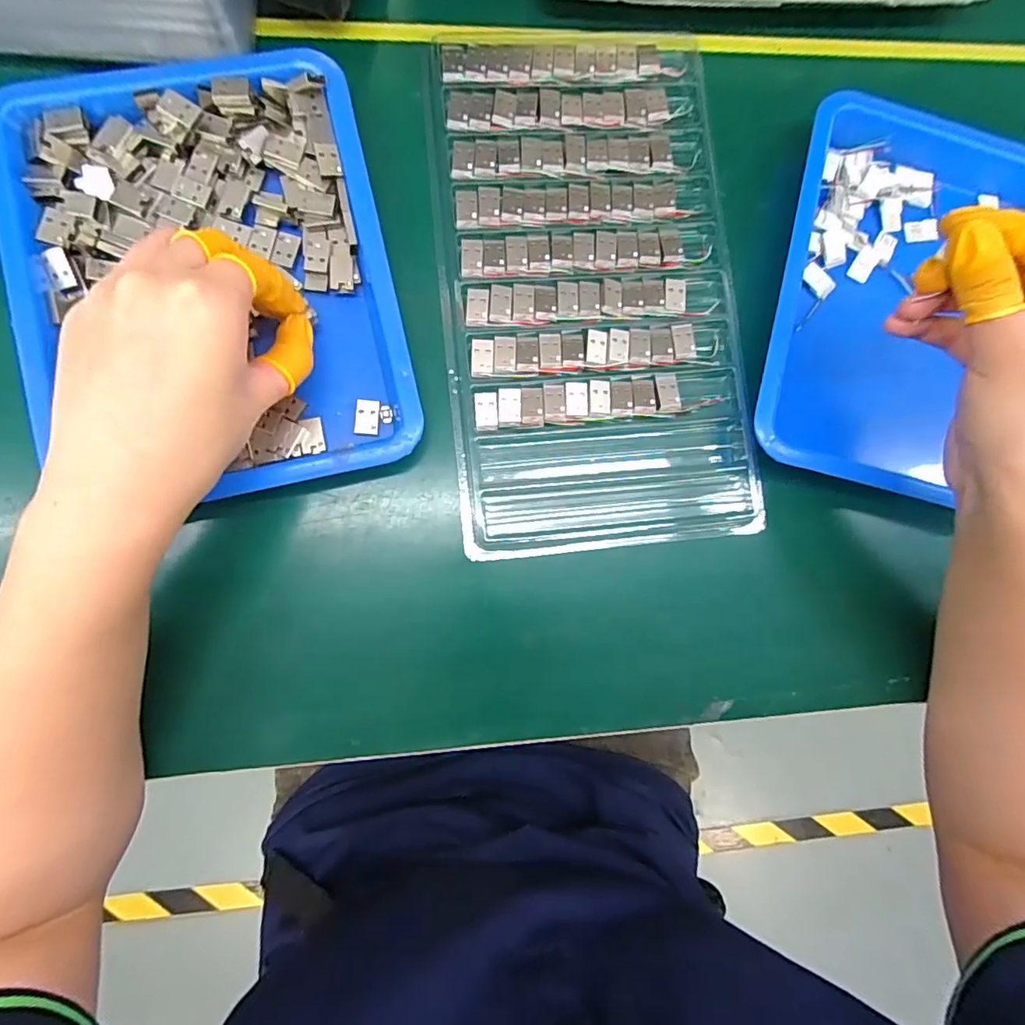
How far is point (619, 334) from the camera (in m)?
0.289
